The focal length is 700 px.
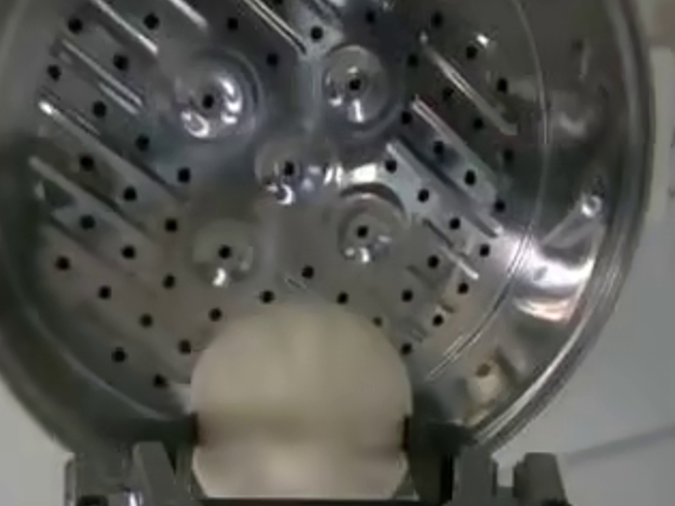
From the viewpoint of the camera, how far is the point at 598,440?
25.31 inches

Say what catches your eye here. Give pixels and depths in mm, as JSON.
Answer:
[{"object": "baozi", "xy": [296, 402], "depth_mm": 230}, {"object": "steamer", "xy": [292, 149], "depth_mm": 334}]

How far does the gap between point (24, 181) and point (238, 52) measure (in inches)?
4.43

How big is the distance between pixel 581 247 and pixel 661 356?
1.136 feet

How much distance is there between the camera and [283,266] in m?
0.347

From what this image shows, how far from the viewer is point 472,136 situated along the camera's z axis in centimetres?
36.4

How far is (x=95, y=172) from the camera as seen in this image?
12.27 inches

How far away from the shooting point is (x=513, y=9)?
1.154ft

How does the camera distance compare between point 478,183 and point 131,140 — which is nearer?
point 131,140

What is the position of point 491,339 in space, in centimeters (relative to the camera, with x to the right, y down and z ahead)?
(7.8, 4.4, 36.7)

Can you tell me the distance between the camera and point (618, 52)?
1.013ft

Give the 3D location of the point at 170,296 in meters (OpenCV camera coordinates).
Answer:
(-0.082, 0.021, 0.336)

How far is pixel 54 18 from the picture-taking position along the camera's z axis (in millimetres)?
290

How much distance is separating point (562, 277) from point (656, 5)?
0.883ft

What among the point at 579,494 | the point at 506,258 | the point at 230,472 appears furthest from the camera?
the point at 579,494

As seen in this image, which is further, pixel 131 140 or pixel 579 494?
pixel 579 494

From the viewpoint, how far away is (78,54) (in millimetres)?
298

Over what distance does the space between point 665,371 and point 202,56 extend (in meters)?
0.519
